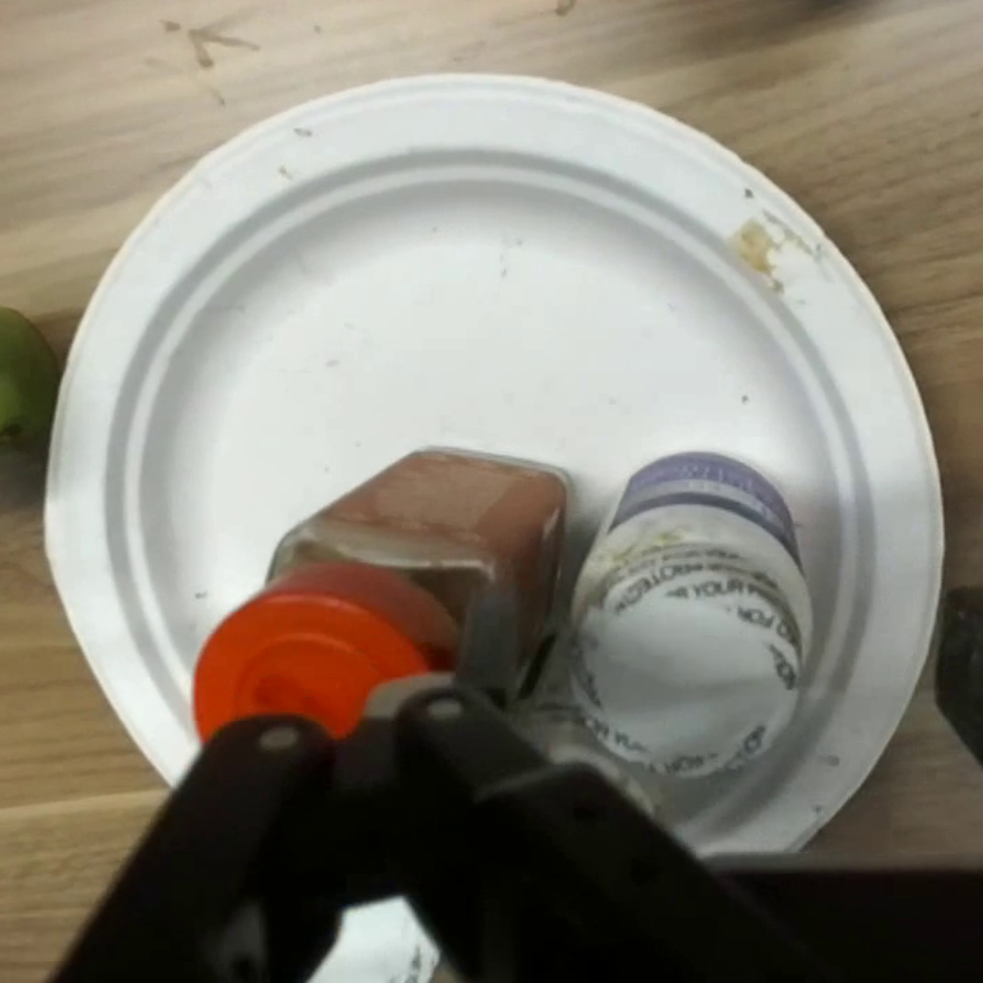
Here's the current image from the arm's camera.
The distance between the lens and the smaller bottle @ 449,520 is 196 mm.
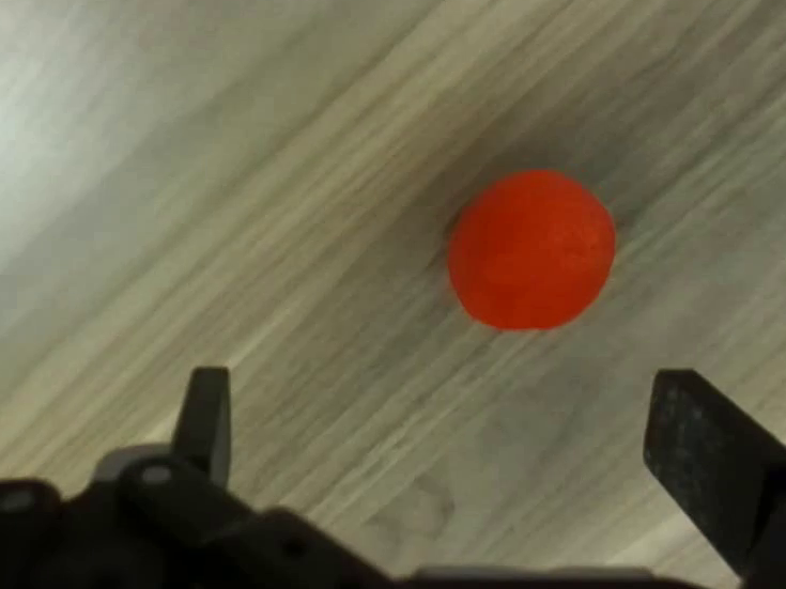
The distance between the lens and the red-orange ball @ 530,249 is 197 mm.
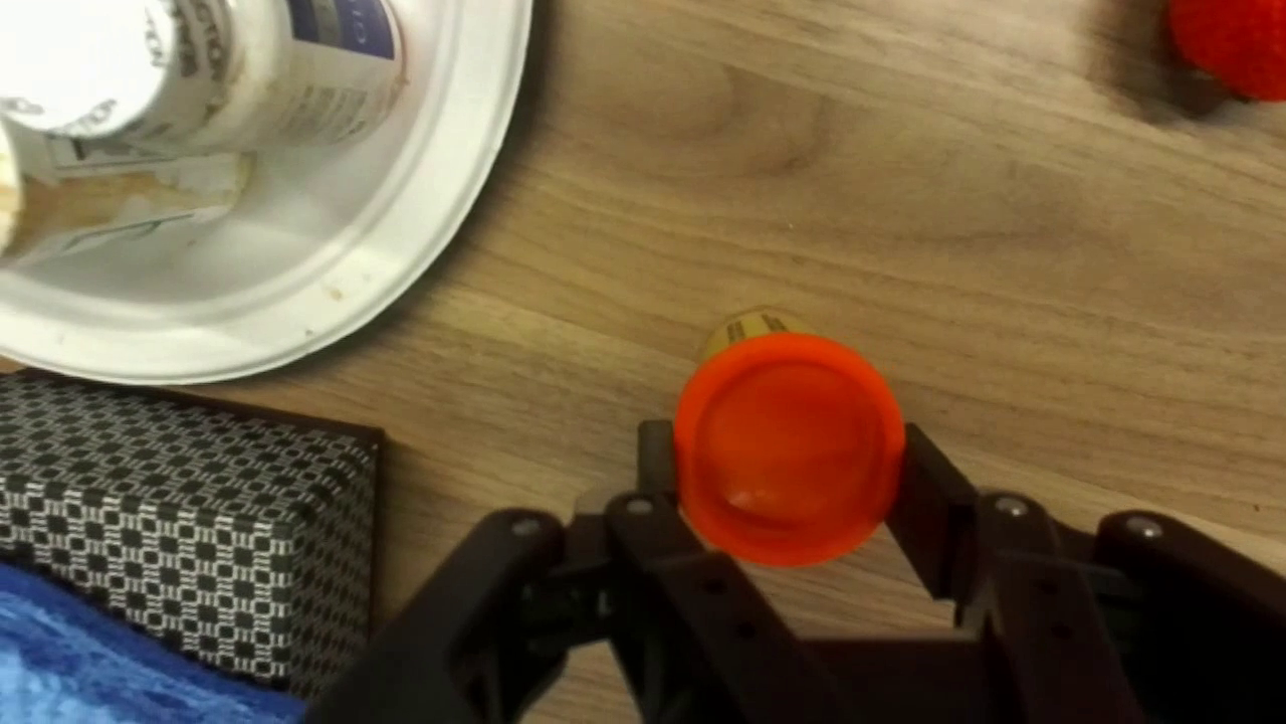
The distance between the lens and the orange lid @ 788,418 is 153 mm.
